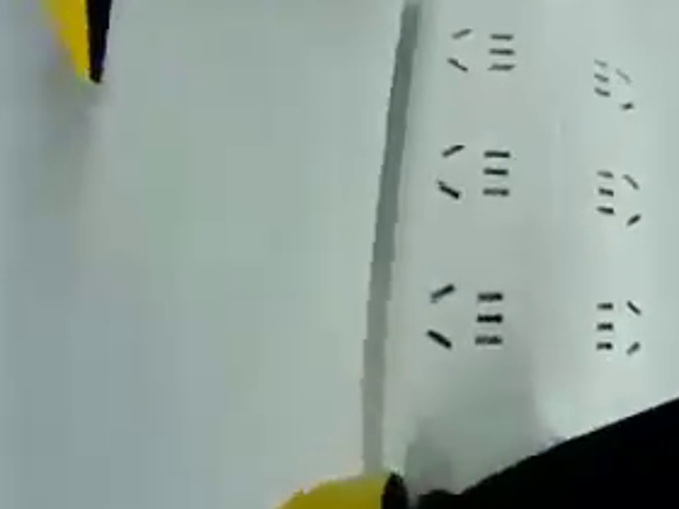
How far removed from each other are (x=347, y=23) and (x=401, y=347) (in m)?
0.134

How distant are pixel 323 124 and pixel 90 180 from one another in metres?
0.098

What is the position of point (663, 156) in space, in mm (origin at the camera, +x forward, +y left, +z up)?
(196, -144, 47)

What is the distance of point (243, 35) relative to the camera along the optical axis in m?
0.200

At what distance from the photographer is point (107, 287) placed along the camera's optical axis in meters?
0.182

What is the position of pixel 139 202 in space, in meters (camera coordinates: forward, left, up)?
(0.187, 0.079, 0.019)

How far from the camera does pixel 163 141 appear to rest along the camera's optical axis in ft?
0.628

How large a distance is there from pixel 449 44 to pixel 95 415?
19.1 cm

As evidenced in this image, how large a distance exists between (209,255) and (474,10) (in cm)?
13.3

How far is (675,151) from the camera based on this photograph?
7.75 inches

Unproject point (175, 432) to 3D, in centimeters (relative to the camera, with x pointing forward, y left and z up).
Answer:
(17.3, 6.3, -6.2)

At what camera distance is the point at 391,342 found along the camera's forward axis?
0.544 ft

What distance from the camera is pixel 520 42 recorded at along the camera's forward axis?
17.2cm

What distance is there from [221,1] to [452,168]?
129mm

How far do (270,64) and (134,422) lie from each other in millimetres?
146

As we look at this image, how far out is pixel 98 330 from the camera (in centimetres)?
17.9

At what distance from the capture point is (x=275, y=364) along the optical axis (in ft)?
0.582

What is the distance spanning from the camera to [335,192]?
0.189 metres
